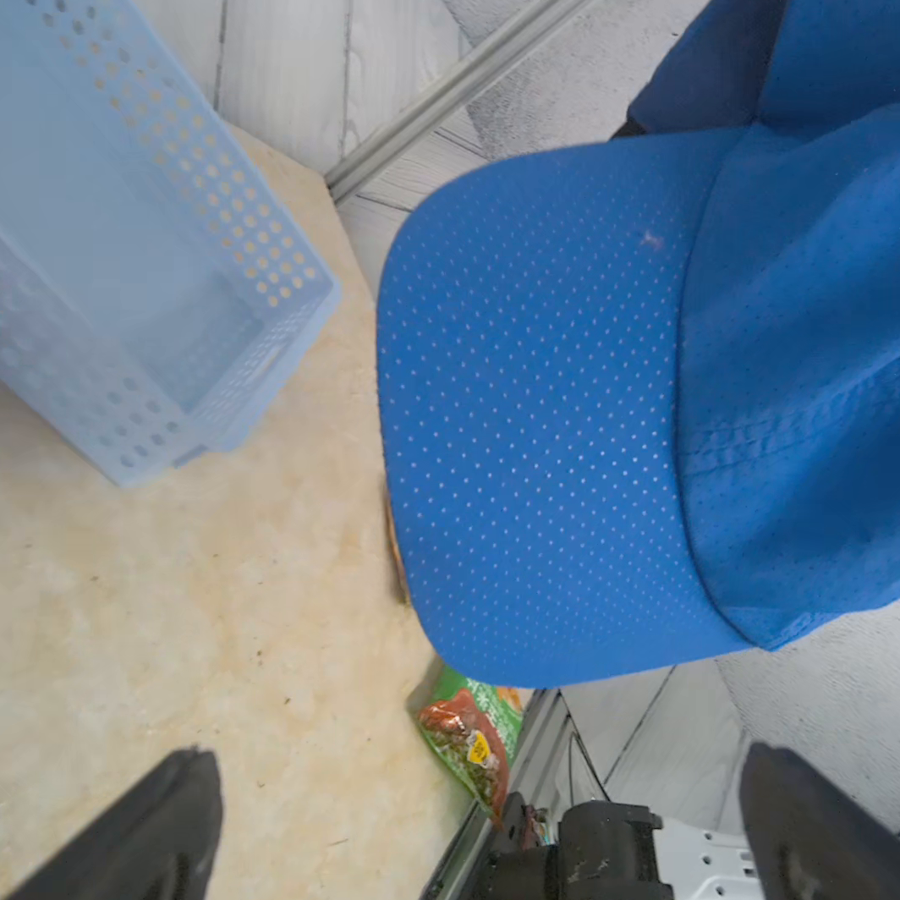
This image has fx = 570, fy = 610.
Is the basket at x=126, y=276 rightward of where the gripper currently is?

No

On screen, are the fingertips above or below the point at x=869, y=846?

Above

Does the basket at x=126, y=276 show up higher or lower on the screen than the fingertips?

Higher

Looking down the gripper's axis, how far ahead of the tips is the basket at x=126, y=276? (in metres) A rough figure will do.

0.34

